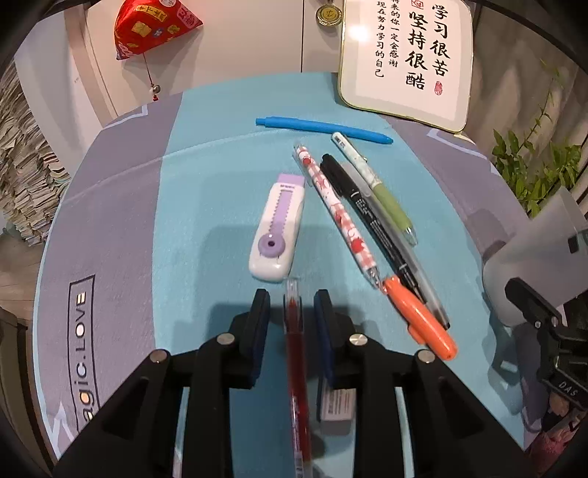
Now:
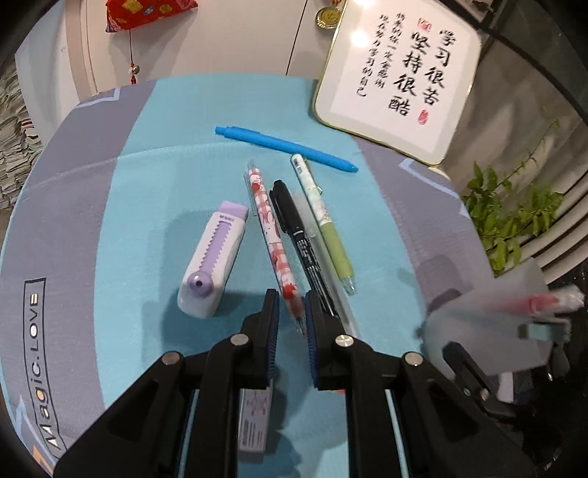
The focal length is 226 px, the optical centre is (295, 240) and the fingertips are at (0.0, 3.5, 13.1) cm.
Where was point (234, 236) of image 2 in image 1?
[298, 200]
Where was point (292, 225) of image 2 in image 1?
[347, 190]
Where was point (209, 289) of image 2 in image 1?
[282, 247]
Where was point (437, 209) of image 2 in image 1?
[471, 170]
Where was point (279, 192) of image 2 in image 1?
[329, 163]
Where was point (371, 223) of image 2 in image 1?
[416, 183]
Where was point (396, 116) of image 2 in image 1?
[414, 91]
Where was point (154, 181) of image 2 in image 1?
[205, 169]
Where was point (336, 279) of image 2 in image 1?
[398, 232]
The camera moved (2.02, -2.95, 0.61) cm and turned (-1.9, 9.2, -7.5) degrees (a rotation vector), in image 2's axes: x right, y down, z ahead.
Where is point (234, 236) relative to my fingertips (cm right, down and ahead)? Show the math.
Same point in image 1: (298, 200)
Lens distortion: small
With the camera's turn undone = (298, 200) rotated by (1.9, -9.2, 7.5) degrees = (267, 190)
Parallax in y = 190 − 236 = -46 px
Pixels from centre = 190 − 240 = -50 px
Depth = (focal length × move down − pixels from centre × move ahead) ÷ parallax = (226 × (-2.95) − (-50) × 0.61) ÷ (-46) = (-666.7 − (-30.5)) ÷ (-46) = -636.2 ÷ (-46) = 13.8 cm
Right of the camera = (x − centre x) × depth ÷ focal length = (234 − 295) × 13.8 ÷ 226 = -3.7 cm
Down from the camera = (y − centre y) × depth ÷ focal length = (236 − 240) × 13.8 ÷ 226 = -0.2 cm
Offset = (right, down, depth) − fingertips = (-3.7, -0.2, 13.8) − (0.0, 3.5, 13.1) = (-3.7, -3.7, 0.7) cm
Is that point where the fingertips would close? no
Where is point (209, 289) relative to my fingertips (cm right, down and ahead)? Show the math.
Same point in image 1: (282, 247)
Lens distortion: small
With the camera's turn undone = (282, 247) rotated by (1.9, -9.2, 7.5) degrees = (245, 235)
Parallax in y = 235 − 289 = -54 px
Pixels from centre = 235 − 240 = -5 px
Depth = (focal length × move down − pixels from centre × move ahead) ÷ parallax = (226 × (-2.95) − (-5) × 0.61) ÷ (-54) = (-666.7 − (-3.05)) ÷ (-54) = -663.65 ÷ (-54) = 12.3 cm
Right of the camera ≈ -5.0 cm
Down from the camera ≈ 2.9 cm
Offset = (right, down, depth) − fingertips = (-5.0, 2.9, 12.3) − (0.0, 3.5, 13.1) = (-5.0, -0.6, -0.8) cm
Is that point where the fingertips would close? no
